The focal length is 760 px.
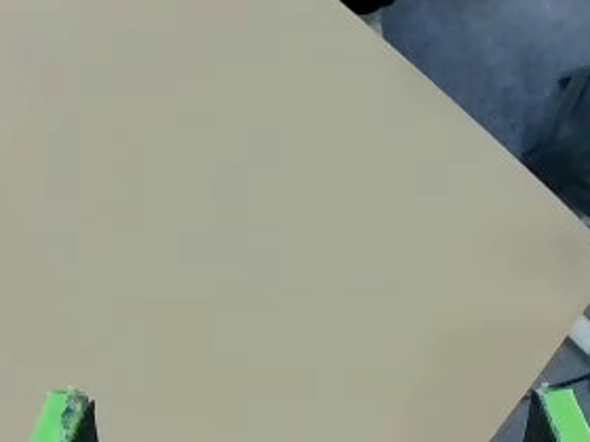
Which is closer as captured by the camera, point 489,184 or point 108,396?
point 108,396

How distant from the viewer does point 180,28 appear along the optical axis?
2.253 feet

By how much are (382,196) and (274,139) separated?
111 mm

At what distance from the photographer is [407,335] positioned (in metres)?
0.689

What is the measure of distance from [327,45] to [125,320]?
1.034 feet

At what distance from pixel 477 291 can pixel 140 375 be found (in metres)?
0.319

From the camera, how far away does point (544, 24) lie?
175.1cm

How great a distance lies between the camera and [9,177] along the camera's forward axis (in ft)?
2.129

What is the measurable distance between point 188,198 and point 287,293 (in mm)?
121

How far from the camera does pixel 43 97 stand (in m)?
0.661

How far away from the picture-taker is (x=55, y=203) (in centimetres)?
65.3

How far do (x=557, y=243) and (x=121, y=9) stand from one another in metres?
0.476

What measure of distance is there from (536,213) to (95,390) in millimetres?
445

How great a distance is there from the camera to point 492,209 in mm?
715

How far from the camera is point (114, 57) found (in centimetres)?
67.4

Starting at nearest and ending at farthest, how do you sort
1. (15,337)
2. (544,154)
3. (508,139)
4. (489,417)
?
(15,337), (489,417), (544,154), (508,139)

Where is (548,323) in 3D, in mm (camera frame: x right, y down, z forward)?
(248, 100, 713)

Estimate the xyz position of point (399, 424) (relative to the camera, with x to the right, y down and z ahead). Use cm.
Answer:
(9.6, 18.6, 67.9)

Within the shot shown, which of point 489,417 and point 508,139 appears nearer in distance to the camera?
point 489,417

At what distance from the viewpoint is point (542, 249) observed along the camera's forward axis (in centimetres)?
71.9

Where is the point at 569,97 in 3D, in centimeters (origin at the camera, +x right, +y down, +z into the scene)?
(62.2, -27.7, 163.7)

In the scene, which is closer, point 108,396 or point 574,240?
point 108,396

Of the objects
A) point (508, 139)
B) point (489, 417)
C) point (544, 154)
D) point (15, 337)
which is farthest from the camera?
point (508, 139)
